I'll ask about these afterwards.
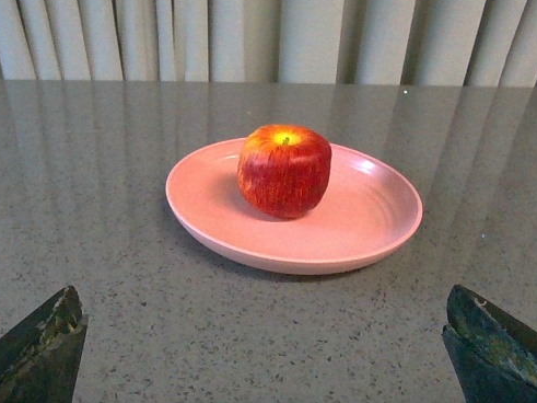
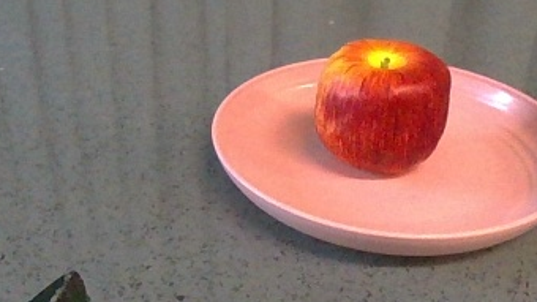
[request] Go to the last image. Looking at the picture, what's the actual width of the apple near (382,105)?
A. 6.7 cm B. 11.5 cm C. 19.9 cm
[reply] A
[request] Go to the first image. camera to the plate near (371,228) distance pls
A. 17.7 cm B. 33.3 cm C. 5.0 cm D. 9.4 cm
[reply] B
